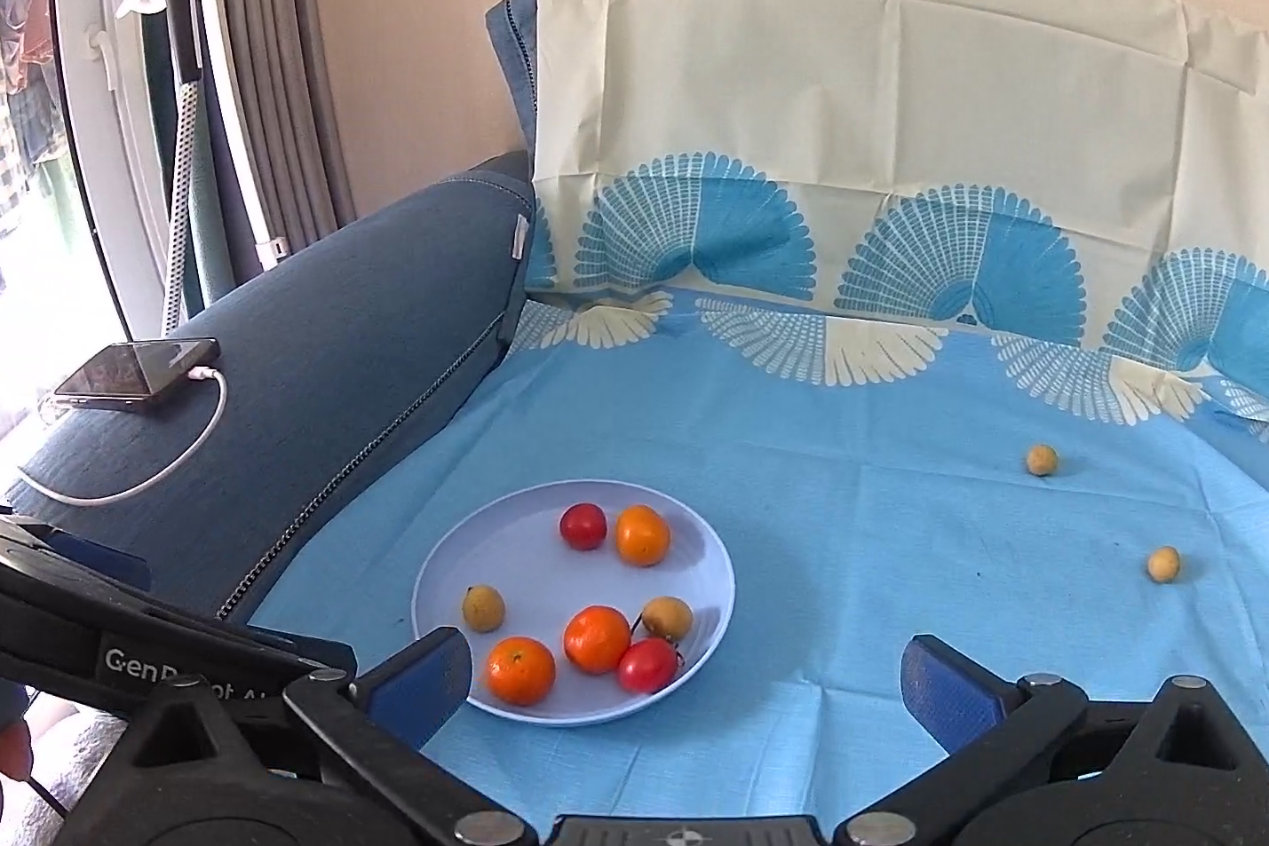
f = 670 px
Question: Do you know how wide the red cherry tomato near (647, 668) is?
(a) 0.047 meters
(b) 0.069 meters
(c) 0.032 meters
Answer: (c) 0.032 meters

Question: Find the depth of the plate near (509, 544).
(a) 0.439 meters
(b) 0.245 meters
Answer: (a) 0.439 meters

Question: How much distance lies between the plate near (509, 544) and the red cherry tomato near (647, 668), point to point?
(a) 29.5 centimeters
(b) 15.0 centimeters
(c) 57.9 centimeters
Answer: (b) 15.0 centimeters

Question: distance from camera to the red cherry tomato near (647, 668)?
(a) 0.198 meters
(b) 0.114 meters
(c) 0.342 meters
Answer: (c) 0.342 meters

